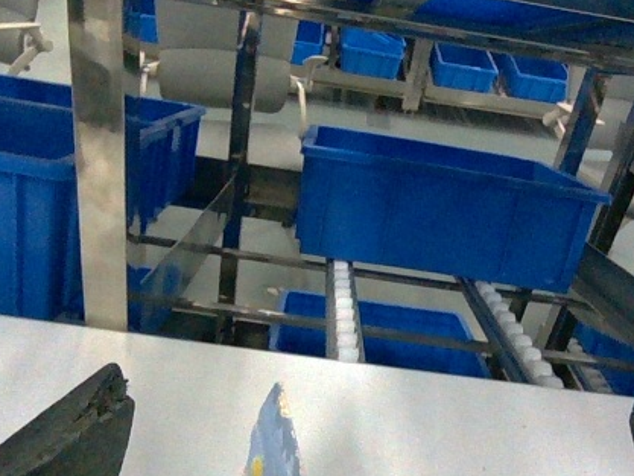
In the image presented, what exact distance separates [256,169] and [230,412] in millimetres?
829

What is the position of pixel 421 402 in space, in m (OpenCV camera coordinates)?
(0.087, 0.139, 0.510)

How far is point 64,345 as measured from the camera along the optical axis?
50.1 centimetres

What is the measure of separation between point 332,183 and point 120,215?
476 mm

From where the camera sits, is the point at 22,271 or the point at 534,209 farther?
the point at 534,209

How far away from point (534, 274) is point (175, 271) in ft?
1.84

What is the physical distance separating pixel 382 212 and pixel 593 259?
1.437ft

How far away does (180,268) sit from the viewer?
0.78 m

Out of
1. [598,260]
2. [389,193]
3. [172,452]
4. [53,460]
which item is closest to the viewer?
[53,460]

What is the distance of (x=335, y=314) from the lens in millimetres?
769

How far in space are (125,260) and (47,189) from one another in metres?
0.12

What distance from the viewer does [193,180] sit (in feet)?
3.93

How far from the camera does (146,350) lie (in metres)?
0.51

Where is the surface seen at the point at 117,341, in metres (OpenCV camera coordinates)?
(-0.170, 0.088, 0.515)

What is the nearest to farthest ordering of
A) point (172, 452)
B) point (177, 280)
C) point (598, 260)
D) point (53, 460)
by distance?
point (53, 460), point (172, 452), point (177, 280), point (598, 260)

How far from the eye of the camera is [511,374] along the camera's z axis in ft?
2.44

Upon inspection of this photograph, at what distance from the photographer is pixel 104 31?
0.41 m

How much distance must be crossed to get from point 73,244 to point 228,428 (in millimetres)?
264

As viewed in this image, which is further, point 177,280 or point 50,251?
point 177,280

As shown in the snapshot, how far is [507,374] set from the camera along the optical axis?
764 mm

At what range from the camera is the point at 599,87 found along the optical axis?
110.5cm

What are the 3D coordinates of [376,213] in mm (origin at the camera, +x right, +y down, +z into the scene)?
(87, -36, 928)
